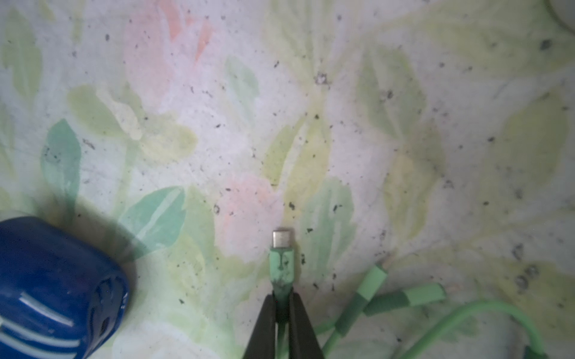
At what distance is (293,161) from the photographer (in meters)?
0.085

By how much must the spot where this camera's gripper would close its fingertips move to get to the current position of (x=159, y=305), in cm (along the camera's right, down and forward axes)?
(-6.3, 0.5, 0.7)

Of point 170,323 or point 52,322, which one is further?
point 170,323

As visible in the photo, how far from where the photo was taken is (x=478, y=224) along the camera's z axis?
0.081 meters

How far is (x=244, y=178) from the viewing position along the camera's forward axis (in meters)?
0.088

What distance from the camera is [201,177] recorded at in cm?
9.0

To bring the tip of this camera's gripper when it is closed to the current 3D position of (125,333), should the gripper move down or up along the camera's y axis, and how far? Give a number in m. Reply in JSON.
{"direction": "down", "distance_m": 0.021}

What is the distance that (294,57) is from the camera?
79 mm

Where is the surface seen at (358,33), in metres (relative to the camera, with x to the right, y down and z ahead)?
(0.029, -0.054, 0.076)

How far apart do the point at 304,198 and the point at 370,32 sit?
64 mm

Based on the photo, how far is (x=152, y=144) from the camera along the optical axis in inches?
3.55

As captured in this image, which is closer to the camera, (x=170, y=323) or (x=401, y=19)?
(x=401, y=19)

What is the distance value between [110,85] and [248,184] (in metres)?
0.073

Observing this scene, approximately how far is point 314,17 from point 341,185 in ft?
0.202

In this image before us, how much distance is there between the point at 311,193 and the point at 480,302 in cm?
8.4

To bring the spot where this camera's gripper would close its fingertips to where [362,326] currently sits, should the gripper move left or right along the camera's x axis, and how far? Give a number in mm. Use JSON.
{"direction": "right", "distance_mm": 36}

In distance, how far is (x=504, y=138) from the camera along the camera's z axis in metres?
0.076

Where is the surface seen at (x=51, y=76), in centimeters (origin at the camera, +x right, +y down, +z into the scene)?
(-10.4, -4.7, 9.0)

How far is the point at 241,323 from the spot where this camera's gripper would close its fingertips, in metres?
0.023

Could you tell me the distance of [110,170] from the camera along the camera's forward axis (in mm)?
94

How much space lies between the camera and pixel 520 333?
8.5cm

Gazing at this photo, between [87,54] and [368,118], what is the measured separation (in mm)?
122

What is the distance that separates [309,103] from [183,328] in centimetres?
11.8

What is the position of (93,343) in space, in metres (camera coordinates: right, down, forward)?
(-0.078, 0.060, 0.083)
